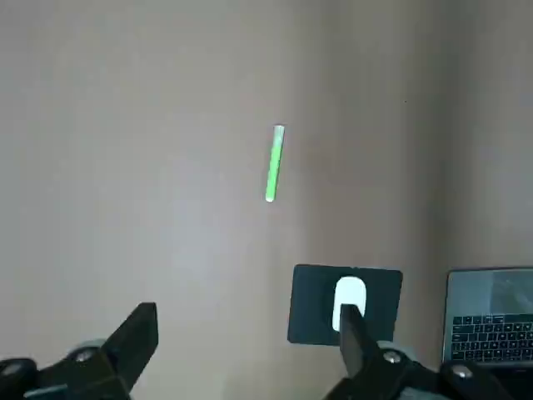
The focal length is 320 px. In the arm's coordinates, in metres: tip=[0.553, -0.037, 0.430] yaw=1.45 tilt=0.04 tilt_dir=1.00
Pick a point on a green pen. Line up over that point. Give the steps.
Green pen: pixel (278, 129)
Where the gripper would land: (259, 198)
Error right in the image: about 0.035 m
Error up in the image: about 0.121 m
Image right, in the arm's axes = (cos(yaw), sin(yaw)) = (cos(1.45), sin(1.45)) = (0.121, 0.993)
Image up, in the arm's axes = (-sin(yaw), cos(yaw)) = (-0.993, 0.121)
Move = error right * image right + error up * image up = 0.035 * (0.121, 0.993) + 0.121 * (-0.993, 0.121) = (-0.116, 0.049) m
New position = tip + move = (0.553, -0.037) + (-0.116, 0.049) = (0.437, 0.012) m
Distance to move = sqrt((-0.116)^2 + 0.049^2) = 0.126 m
Already lined up (within 0.02 m)? 0.126 >= 0.02, so no
